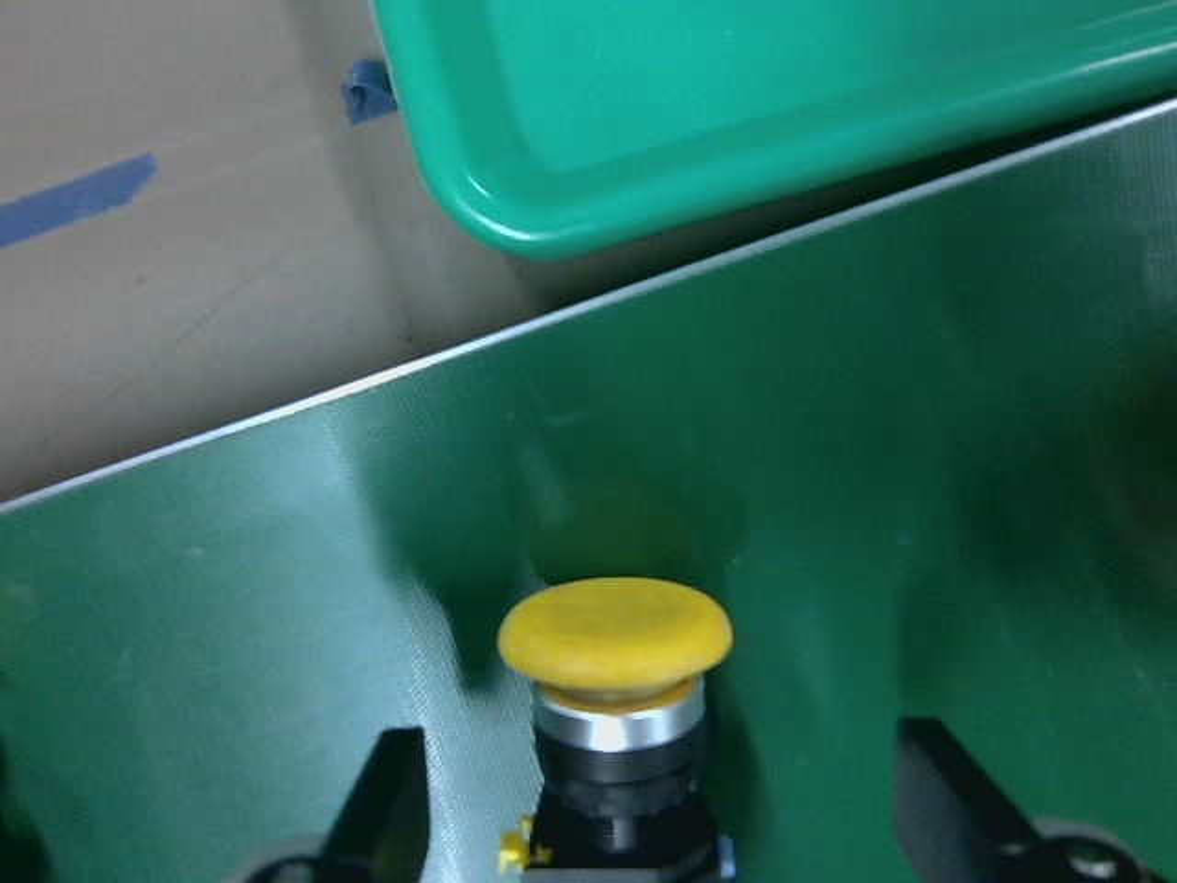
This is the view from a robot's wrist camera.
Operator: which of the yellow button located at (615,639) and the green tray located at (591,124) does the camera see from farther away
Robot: green tray
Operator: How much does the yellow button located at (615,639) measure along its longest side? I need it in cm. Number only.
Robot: 3.9
